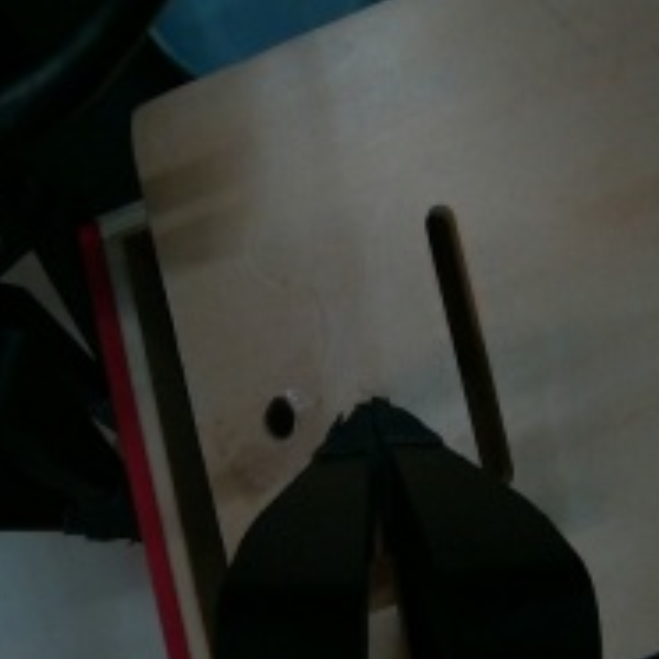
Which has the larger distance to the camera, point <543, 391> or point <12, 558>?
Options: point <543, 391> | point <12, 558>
point <12, 558>
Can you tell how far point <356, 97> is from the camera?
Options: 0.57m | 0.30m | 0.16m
0.16m
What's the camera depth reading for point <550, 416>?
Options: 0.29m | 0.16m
0.16m
